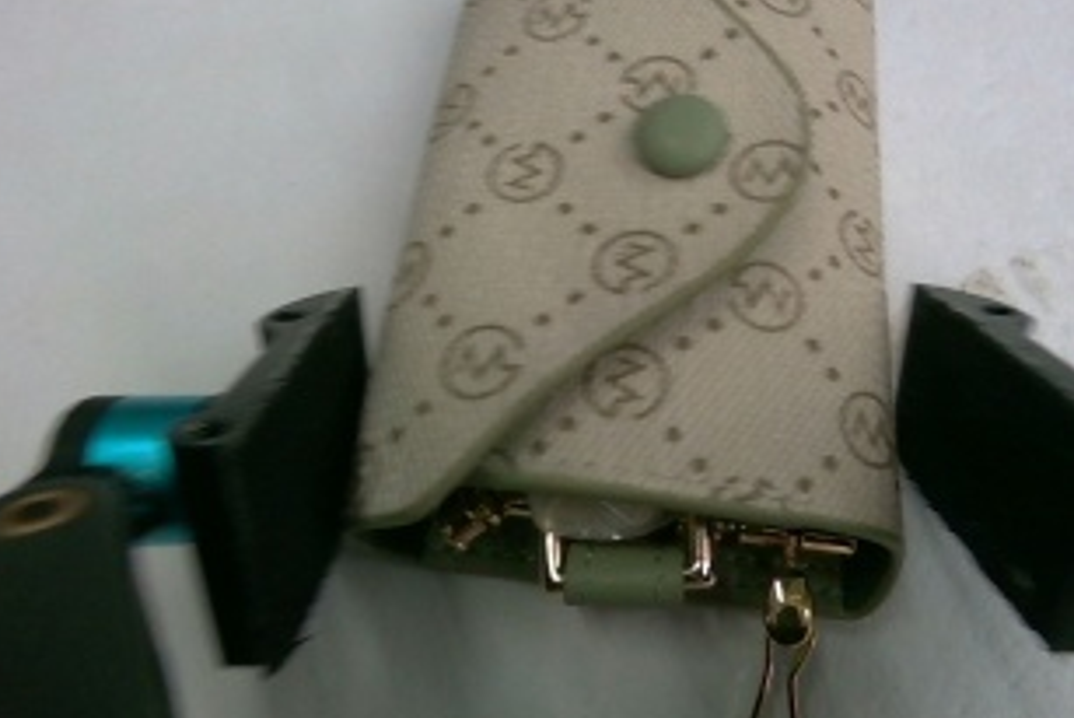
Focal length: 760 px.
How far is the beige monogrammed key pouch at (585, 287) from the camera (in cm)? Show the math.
Real size ≈ 5.2 cm
Endpoints: (397, 287), (879, 287)
Size in the image = 879 − 397 = 482 px
Distance from the camera = focal length × real size ÷ size in the image = 760 × 5.2 ÷ 482 = 8.2 cm
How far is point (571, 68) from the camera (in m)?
0.085
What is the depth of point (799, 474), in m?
0.077
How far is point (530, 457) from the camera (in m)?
0.078
